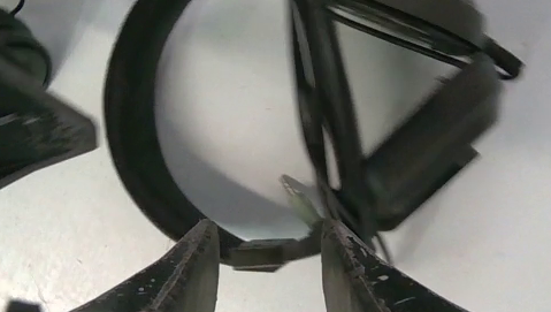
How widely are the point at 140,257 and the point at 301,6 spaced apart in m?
0.166

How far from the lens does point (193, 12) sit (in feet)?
0.911

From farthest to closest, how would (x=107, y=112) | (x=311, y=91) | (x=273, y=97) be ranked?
(x=273, y=97) > (x=107, y=112) > (x=311, y=91)

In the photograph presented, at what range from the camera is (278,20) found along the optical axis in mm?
269

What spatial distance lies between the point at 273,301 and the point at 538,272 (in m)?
0.134

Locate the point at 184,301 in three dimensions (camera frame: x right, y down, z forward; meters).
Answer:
(-0.017, 0.027, 0.092)

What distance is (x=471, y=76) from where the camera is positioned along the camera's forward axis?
186mm

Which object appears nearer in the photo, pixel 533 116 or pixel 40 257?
pixel 533 116

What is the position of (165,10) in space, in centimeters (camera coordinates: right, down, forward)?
(-5.5, -7.2, 24.9)

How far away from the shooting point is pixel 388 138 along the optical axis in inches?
7.37

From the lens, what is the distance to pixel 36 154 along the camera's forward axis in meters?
0.177

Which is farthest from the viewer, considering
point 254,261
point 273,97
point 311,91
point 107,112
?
point 273,97

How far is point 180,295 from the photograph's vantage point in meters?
0.090

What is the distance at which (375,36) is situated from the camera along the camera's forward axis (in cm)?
24.4

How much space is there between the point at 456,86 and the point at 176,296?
13.7cm

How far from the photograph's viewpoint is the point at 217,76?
27.4cm

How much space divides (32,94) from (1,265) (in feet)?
0.564

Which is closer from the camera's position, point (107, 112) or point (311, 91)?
point (311, 91)

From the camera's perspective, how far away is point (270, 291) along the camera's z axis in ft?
0.865

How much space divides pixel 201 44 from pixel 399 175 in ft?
0.466

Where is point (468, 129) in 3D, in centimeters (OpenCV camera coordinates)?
(7.3, -1.0, 18.9)

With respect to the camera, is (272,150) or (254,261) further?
(272,150)

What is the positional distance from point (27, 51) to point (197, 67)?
0.089 m
